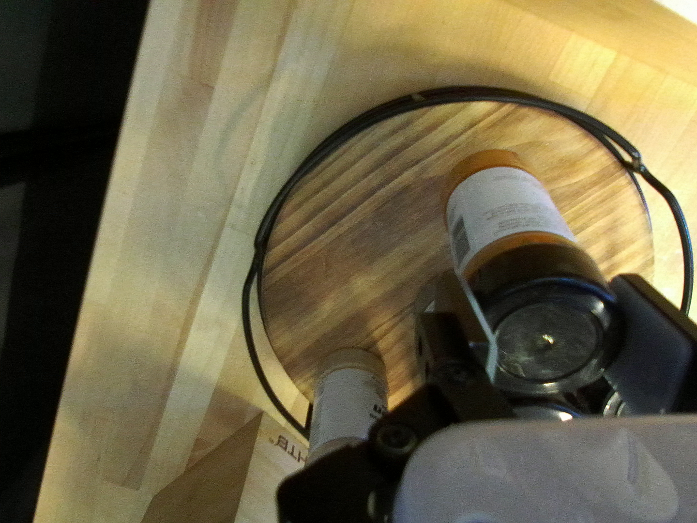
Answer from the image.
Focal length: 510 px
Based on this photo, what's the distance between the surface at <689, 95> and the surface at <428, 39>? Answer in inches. 5.8 inches
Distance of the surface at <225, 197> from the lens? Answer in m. 0.308 meters
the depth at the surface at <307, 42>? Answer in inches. 10.9 inches
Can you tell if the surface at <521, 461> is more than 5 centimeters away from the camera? Yep
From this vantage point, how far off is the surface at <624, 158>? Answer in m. 0.281 meters
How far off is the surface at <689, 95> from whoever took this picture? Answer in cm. 28.7 centimeters
